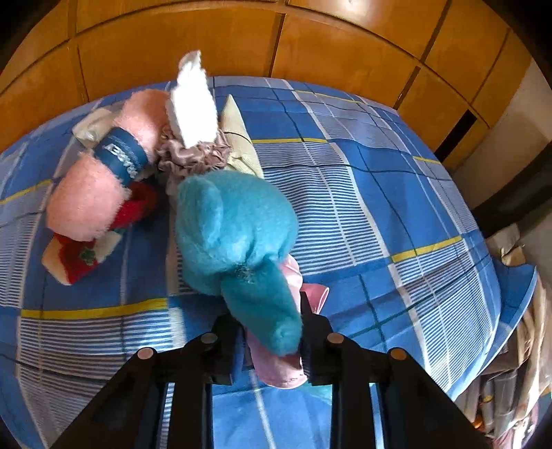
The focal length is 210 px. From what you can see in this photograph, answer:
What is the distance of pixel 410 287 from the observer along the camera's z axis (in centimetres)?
15.9

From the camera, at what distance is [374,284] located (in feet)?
0.511

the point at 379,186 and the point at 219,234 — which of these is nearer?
the point at 219,234

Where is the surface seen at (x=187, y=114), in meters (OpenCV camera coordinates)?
(-0.046, -0.068, 0.093)

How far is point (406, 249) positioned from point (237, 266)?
0.176 m

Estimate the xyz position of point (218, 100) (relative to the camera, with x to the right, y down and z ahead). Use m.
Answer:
(-0.074, -0.197, 0.244)

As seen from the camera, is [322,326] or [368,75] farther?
[368,75]

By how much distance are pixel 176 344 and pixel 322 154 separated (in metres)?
0.226

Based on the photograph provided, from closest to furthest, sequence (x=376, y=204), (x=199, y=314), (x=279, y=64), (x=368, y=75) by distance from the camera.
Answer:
(x=199, y=314)
(x=376, y=204)
(x=279, y=64)
(x=368, y=75)

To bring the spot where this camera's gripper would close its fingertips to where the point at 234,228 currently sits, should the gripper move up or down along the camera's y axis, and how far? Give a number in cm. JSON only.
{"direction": "up", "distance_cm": 4.2}

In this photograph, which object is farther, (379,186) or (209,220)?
(379,186)

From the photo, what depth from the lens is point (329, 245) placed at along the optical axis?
0.166 metres

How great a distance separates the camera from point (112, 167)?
0.317 ft

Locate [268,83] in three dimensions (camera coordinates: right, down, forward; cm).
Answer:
(-0.4, -28.1, 30.2)

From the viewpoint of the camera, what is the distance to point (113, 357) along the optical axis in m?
0.092

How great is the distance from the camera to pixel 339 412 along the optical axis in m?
0.042

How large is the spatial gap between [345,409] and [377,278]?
0.446 ft

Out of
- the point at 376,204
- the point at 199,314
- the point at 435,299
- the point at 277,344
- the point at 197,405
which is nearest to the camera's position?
the point at 197,405

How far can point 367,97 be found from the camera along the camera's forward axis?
41.7cm

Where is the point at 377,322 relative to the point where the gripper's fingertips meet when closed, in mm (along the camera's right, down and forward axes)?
(80, 26, 9)

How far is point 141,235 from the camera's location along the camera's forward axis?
139 millimetres

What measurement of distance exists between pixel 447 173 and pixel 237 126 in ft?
1.374

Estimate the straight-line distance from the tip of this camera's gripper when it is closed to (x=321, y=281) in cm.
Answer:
4.1

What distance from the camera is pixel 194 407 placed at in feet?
0.140

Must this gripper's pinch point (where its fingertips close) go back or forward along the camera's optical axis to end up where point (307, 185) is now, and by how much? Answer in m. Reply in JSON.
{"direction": "forward", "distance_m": 0.063}

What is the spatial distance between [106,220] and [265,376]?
4.96 inches

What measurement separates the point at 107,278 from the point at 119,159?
83 mm
